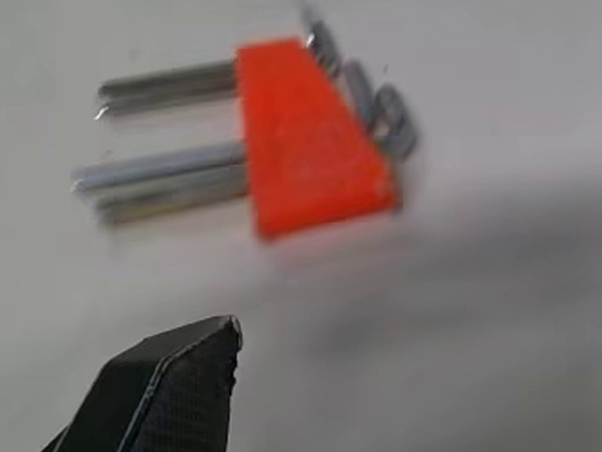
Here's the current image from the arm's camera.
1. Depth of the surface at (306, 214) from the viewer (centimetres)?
14.1 cm
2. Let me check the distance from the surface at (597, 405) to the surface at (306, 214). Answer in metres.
0.065 m
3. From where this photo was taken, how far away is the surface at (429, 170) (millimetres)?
154 mm
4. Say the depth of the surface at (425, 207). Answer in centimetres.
14.9 cm
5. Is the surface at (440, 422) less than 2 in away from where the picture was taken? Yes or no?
No
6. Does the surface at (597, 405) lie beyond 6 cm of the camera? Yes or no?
Yes
